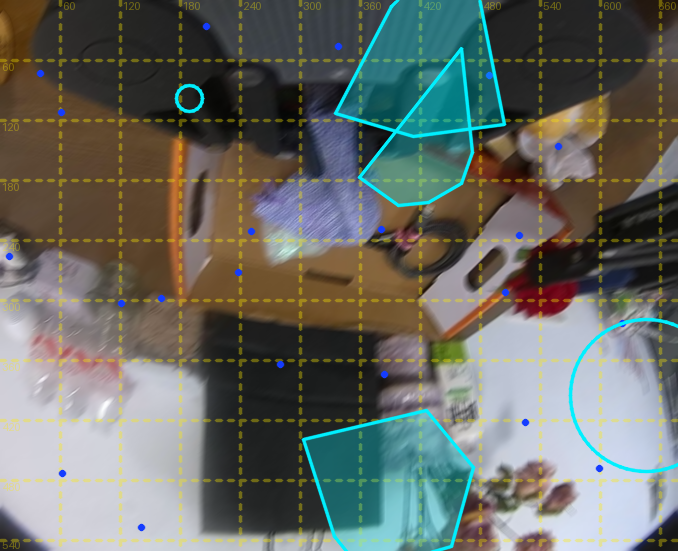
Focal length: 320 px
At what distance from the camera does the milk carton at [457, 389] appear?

About 0.518 meters from the camera.

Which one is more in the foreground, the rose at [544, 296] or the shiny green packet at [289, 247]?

the rose

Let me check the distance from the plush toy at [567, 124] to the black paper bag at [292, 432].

The distance is about 0.445 meters.

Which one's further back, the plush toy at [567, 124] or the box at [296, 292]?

the box

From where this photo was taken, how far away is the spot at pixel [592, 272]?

Estimated at 0.116 meters.

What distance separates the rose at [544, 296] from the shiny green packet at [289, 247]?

Roughly 0.194 meters.

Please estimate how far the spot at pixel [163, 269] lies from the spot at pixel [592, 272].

Looks like 0.432 meters.

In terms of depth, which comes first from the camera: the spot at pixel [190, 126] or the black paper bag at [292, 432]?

The spot at pixel [190, 126] sits closer.

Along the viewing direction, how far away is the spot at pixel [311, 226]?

0.179 meters.

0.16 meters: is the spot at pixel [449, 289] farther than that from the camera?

Yes.

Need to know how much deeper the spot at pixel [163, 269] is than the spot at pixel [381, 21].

Roughly 0.325 meters farther from the camera.

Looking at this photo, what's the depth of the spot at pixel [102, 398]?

That's 0.318 meters.

